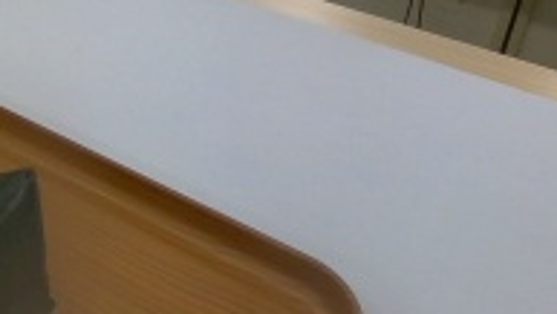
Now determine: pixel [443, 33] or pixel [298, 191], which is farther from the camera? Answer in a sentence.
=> I'd go with pixel [443, 33].
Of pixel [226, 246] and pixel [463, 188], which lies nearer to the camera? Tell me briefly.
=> pixel [226, 246]
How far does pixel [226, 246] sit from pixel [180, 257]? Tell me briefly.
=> Roughly 1.9 centimeters in a straight line.
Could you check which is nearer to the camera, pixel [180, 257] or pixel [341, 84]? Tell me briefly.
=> Looks like pixel [180, 257].
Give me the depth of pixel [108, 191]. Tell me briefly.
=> Maybe 27.1 centimeters.
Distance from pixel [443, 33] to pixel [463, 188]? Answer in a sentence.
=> I get 122.6 centimeters.
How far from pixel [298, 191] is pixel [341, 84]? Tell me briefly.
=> About 11.4 centimeters.
